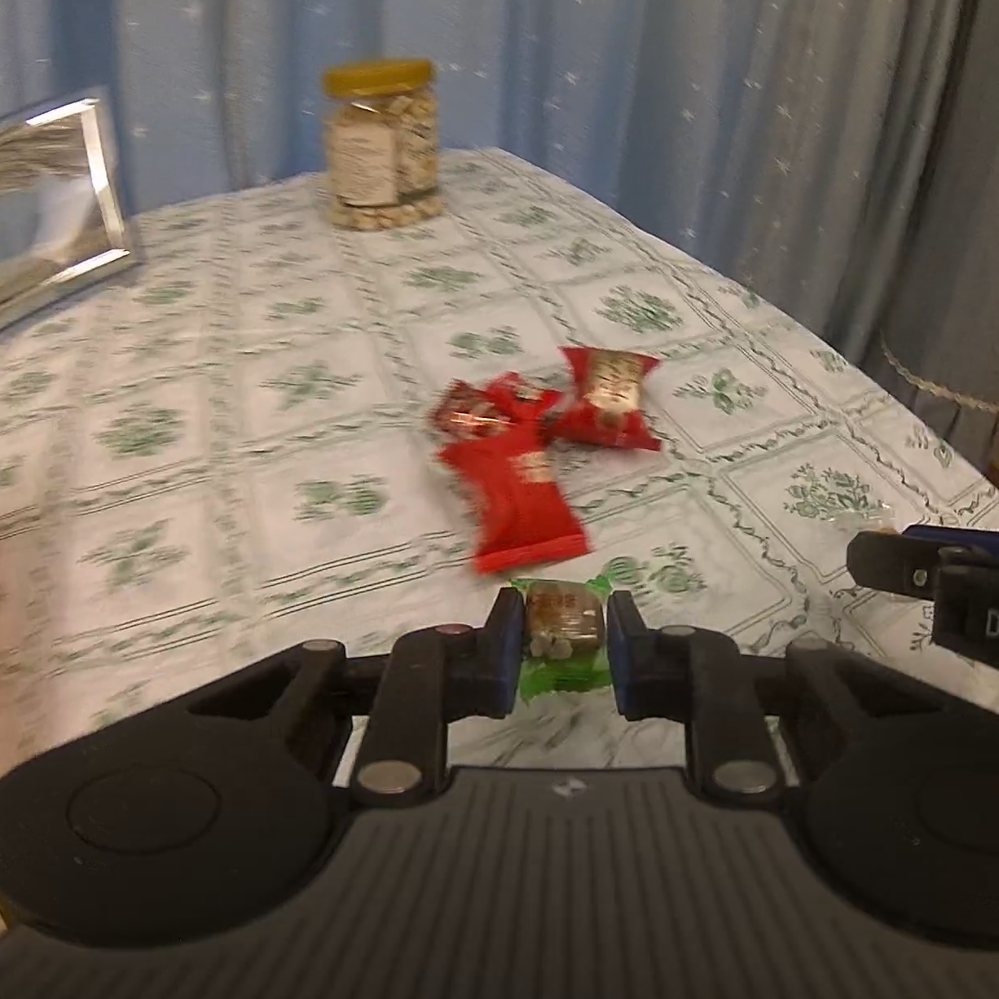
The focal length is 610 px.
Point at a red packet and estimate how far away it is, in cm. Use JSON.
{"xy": [604, 415], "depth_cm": 26.9}
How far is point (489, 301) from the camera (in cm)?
36.9
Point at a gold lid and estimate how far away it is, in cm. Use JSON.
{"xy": [395, 73], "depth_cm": 39.4}
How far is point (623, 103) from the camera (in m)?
0.817
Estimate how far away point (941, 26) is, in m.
0.787
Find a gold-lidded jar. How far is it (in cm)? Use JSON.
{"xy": [381, 129], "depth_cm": 41.3}
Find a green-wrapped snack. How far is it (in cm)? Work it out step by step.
Pixel: (563, 614)
Edge pixels: (560, 581), (568, 691)
Size in the image = sqrt((568 - 560)**2 + (691 - 581)**2) = 110 px
Real size ~ 2.7 cm
Distance from the camera = focal length * real size / size in the image = 610 * 2.7 / 110 = 15.0 cm
